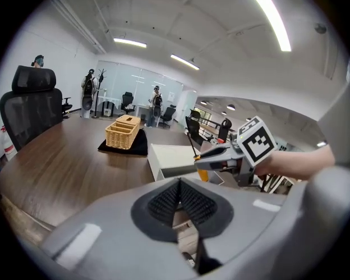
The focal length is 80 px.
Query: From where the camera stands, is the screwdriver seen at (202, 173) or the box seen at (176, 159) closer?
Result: the screwdriver
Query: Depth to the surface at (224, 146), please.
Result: 216 millimeters
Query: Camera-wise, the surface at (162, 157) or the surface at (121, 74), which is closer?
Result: the surface at (162, 157)
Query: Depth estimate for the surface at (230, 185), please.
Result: 369 millimeters
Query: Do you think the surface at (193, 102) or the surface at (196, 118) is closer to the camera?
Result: the surface at (196, 118)
